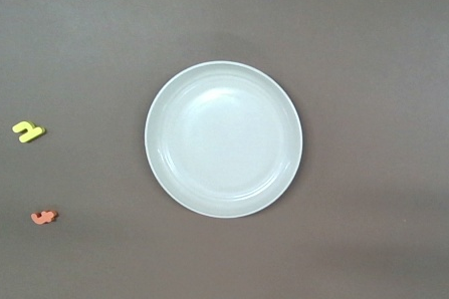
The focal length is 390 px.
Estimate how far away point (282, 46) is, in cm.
48.5
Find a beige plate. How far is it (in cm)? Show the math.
Position in the image: (223, 139)
Edge pixels: (145, 139), (302, 139)
Size in the image = 302 - 145 = 157 px
True size ~ 19.9 cm
Depth = focal length * true size / size in the image = 390 * 19.9 / 157 = 49.4 cm
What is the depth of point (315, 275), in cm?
56.4
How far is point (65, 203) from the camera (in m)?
0.535
